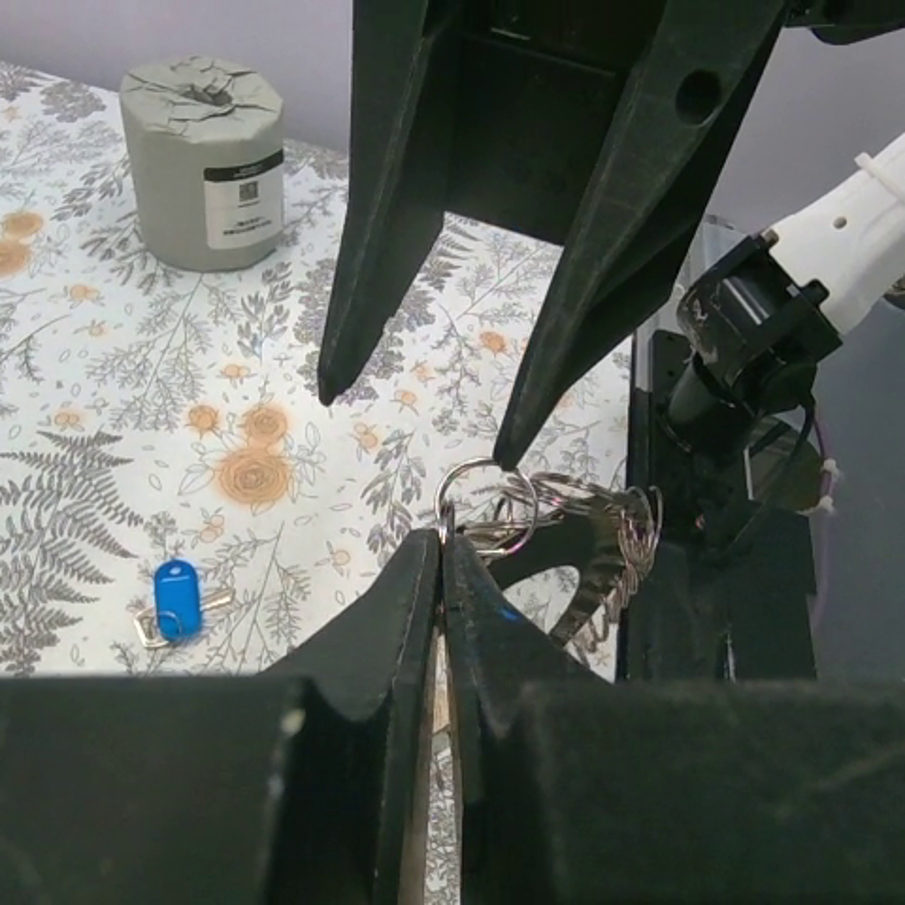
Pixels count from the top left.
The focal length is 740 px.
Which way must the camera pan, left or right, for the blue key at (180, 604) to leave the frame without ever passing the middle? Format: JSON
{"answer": "right"}

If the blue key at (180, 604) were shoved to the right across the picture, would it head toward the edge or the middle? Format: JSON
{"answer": "the middle"}

